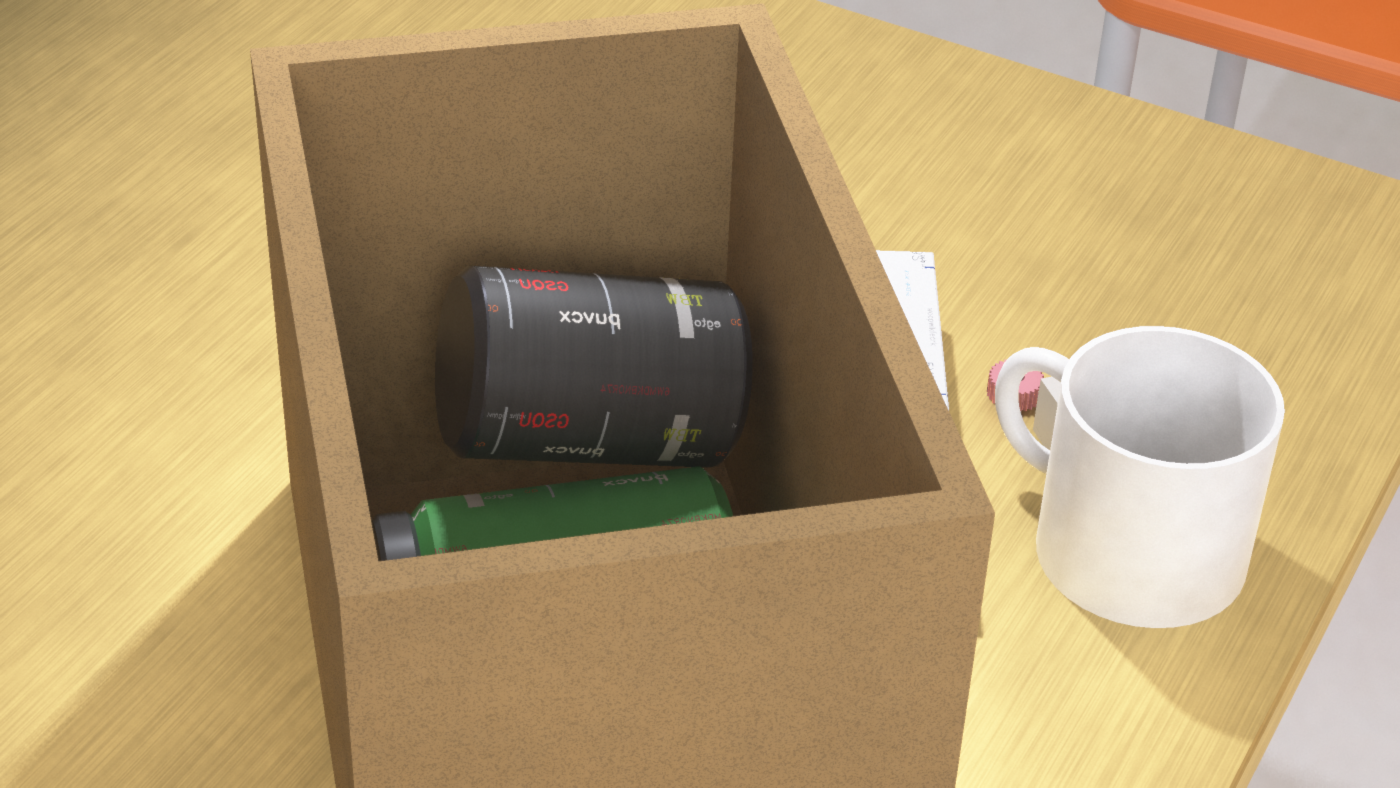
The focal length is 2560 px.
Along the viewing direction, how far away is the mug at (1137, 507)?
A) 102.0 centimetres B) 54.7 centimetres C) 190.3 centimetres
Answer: A)
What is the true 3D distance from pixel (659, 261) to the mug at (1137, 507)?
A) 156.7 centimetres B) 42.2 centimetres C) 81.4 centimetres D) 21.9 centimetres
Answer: D)
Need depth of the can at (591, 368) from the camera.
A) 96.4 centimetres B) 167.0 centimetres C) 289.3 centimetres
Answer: A)
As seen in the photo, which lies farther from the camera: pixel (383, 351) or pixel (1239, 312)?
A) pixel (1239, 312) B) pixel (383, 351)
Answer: A)
